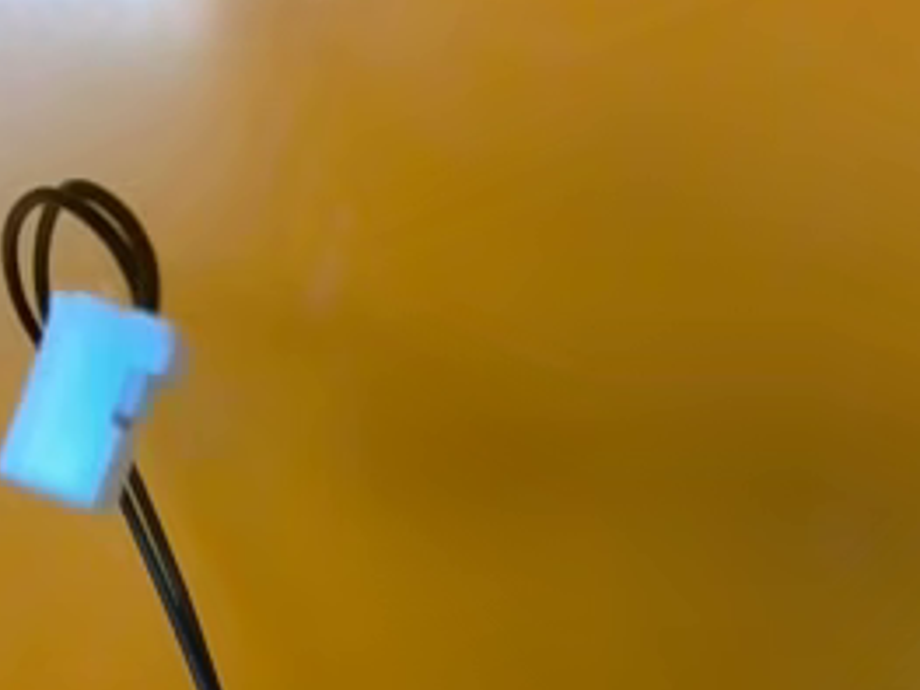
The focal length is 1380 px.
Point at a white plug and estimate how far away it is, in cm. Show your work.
Pixel: (85, 401)
Edge pixels: (58, 495), (121, 310)
Span in pixels = √((121 - 58)² + (495 - 310)²) = 195 px
True span ≈ 1.4 cm
Depth = focal length · true span / span in pixels = 1380 · 1.4 / 195 = 9.9 cm
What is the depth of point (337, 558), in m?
0.102
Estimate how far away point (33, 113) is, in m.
0.097
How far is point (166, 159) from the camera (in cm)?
9.7
